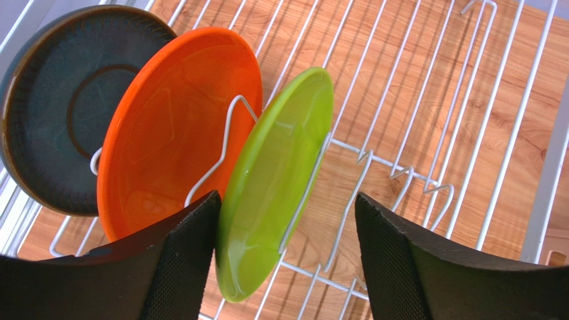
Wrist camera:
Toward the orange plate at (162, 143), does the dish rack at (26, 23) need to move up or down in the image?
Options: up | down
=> down
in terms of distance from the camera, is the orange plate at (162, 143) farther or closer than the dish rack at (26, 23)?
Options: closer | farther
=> closer
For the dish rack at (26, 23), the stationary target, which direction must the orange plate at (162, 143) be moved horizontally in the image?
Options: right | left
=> left
